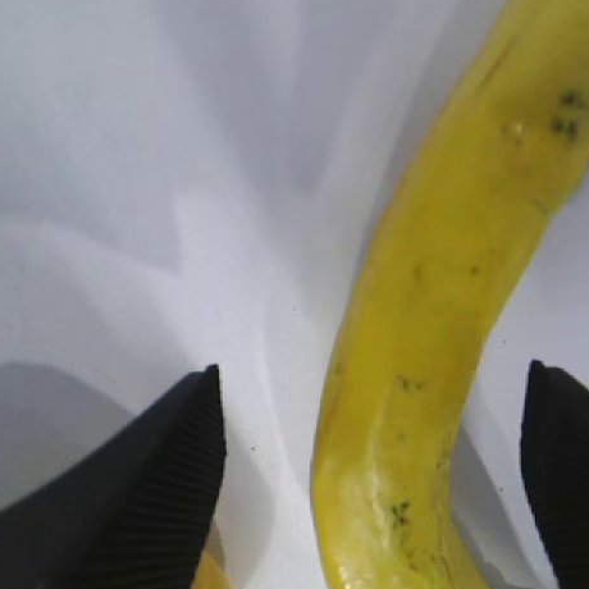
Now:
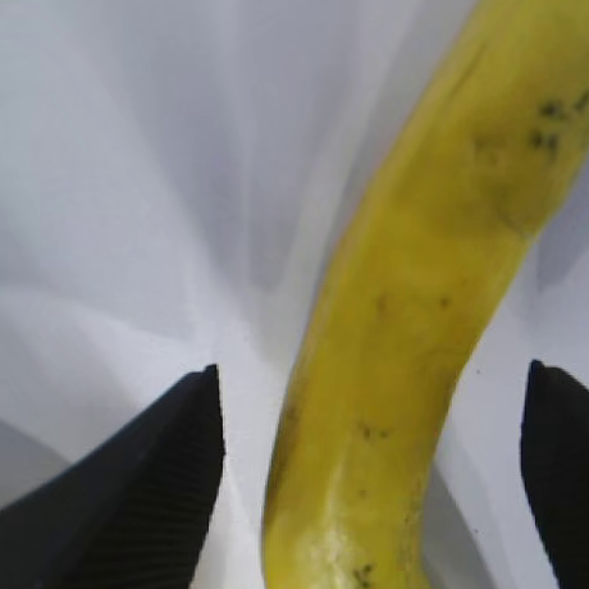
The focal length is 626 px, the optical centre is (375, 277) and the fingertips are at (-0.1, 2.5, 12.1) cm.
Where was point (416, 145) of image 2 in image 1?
[451, 129]
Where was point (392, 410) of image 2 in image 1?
[427, 365]
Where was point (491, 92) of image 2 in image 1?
[517, 83]
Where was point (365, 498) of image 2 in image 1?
[403, 441]
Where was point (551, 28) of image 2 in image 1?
[571, 26]
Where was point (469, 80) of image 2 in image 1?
[498, 71]
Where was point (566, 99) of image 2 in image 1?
[584, 89]
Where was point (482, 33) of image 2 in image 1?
[510, 31]
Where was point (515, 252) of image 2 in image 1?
[537, 227]
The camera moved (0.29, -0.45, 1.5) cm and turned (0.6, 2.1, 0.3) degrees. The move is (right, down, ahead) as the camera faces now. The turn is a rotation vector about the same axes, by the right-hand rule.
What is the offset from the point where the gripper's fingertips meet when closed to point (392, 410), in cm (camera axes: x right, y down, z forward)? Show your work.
Match in image 1: (427, 365)
Lens distortion: small
With the camera's turn undone = (427, 365) rotated by (-0.6, -2.1, -0.3) degrees = (404, 371)
Shift in y = 371 - 410 = -39 px
Pixels from centre = 371 - 277 = 94 px
Depth = (focal length · move down - pixels from centre · move ahead) / shift = (626 · (-0.45) - 94 · 1.5) / (-39) = (-281.7 - 141) / (-39) = -422.7 / (-39) = 10.8 cm
Right of the camera = (x - centre x) · depth / focal length = (392 - 375) · 10.8 / 626 = 0.3 cm
Down from the camera = (y - centre y) · depth / focal length = (410 - 277) · 10.8 / 626 = 2.3 cm
From the fingertips = (right, down, depth) - fingertips = (0.3, 2.3, 10.8) - (-0.1, 2.5, 12.1) = (0.4, -0.2, -1.3) cm
Between the fingers? yes
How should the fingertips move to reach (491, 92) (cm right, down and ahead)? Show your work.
Match in image 1: (517, 83)
Lens distortion: small
With the camera's turn undone = (517, 83) rotated by (-0.6, -2.1, -0.3) degrees = (492, 91)
Shift in x = 492 - 491 = 1 px, too small to triangulate
Depth by eye ≈ 10.4 cm
Right of the camera = (x - centre x) · depth / focal length = (491 - 375) · 10.4 / 626 = 1.9 cm
Down from the camera = (y - centre y) · depth / focal length = (92 - 277) · 10.4 / 626 = -3.1 cm
From the fingertips = (right, down, depth) - fingertips = (1.9, -3.1, 10.4) - (-0.1, 2.5, 12.1) = (2.0, -5.6, -1.7) cm
Between the fingers? no
